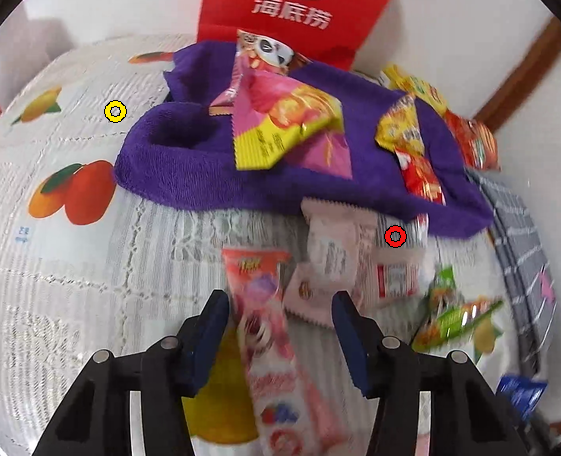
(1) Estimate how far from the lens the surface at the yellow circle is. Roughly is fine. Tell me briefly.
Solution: Somewhere near 17 centimeters.
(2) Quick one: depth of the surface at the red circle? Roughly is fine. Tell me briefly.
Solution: Maybe 16 centimeters.
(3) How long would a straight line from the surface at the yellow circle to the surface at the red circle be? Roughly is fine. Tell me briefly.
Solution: Best guess: 26 centimeters.
